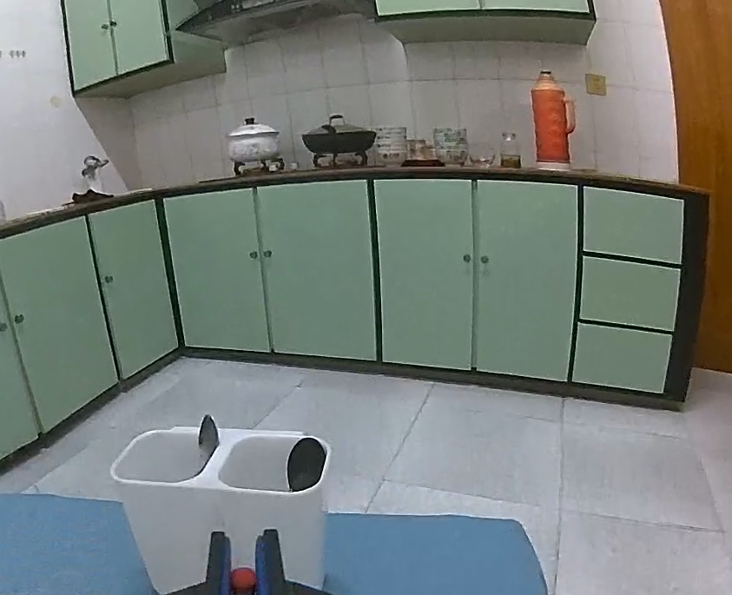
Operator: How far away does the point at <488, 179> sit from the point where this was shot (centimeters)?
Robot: about 176.9 cm
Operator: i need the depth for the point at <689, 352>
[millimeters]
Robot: about 1665 mm
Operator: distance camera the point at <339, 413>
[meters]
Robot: about 1.782 m
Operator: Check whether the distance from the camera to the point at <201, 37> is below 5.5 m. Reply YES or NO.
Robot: YES
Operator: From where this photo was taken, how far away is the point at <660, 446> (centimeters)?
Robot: about 151.8 cm
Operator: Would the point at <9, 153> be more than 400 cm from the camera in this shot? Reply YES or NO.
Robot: NO
